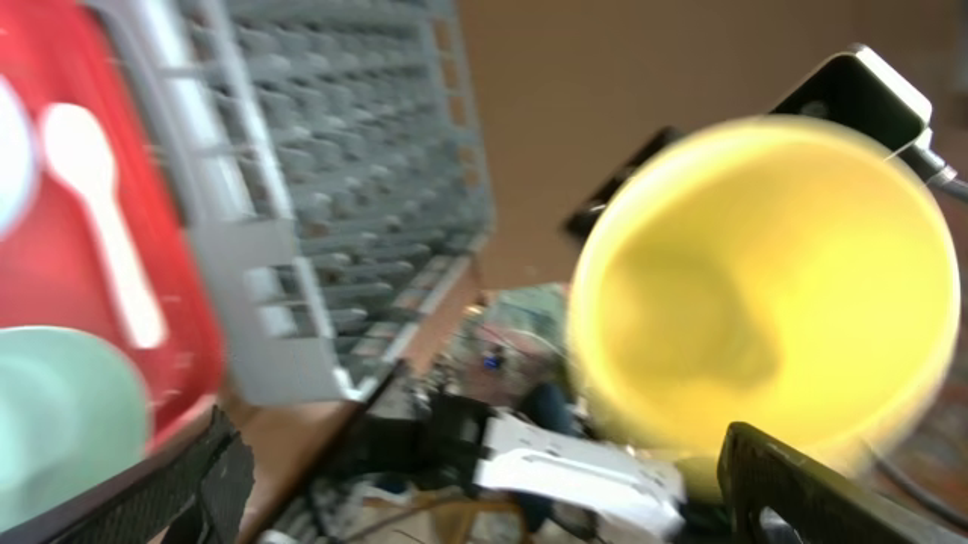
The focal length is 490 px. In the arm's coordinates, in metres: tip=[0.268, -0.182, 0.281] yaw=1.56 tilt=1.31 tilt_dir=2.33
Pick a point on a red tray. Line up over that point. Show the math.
Red tray: pixel (55, 68)
Spot straight below the gripper: left of the image
Offset right in the image ≈ 0.046 m
Offset up in the image ≈ 0.205 m
Image right, in the arm's axes = (cos(yaw), sin(yaw)) = (cos(1.56), sin(1.56)) = (0.011, 1.000)
Image up, in the arm's axes = (-sin(yaw), cos(yaw)) = (-1.000, 0.011)
Move = offset right · image right + offset up · image up = 0.046 · (0.011, 1.000) + 0.205 · (-1.000, 0.011) = (-0.204, 0.048) m
New position = tip + move = (0.268, -0.182) + (-0.204, 0.048) = (0.064, -0.134) m
Length of the move = √((-0.204)² + 0.048²) = 0.210 m
Lined up to begin with (within 0.02 m)? 0.210 ≥ 0.02, so no
